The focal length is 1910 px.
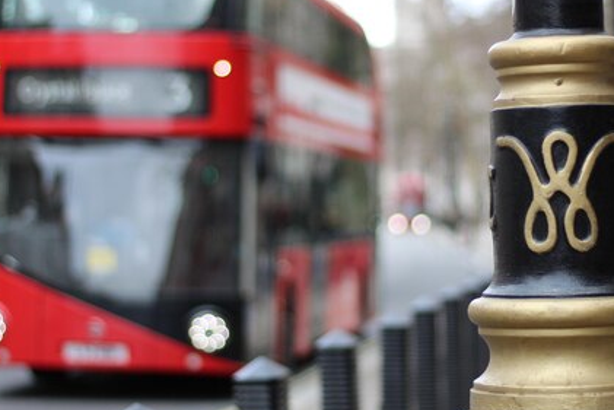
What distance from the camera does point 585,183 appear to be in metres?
4.12

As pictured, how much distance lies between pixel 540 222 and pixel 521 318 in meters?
0.22

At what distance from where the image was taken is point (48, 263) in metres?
16.0

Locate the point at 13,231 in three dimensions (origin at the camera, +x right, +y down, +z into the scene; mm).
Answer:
(-2483, 222, 16142)

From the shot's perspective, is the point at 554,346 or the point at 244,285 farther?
the point at 244,285

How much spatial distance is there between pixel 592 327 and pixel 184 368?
1213cm

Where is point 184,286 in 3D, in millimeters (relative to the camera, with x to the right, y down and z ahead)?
(-1025, 683, 15951)

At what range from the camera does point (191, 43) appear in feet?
51.9

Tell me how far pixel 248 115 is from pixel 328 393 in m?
7.57

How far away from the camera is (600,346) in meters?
4.08

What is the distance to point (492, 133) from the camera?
429 cm

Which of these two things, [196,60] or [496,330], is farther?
[196,60]

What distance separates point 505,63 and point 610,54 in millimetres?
233

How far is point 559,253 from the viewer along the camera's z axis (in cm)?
413

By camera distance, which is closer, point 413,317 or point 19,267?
point 413,317

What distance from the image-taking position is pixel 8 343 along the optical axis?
16.0 metres

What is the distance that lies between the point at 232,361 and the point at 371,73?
9.65m

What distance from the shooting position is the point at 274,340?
17.6m

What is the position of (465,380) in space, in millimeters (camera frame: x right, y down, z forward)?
(997, 1097, 11974)

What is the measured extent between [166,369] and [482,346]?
4253mm

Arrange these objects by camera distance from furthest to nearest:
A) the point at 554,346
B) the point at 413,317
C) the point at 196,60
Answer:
the point at 196,60 > the point at 413,317 > the point at 554,346

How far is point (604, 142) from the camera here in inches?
163

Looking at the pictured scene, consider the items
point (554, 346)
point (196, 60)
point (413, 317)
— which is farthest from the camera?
point (196, 60)
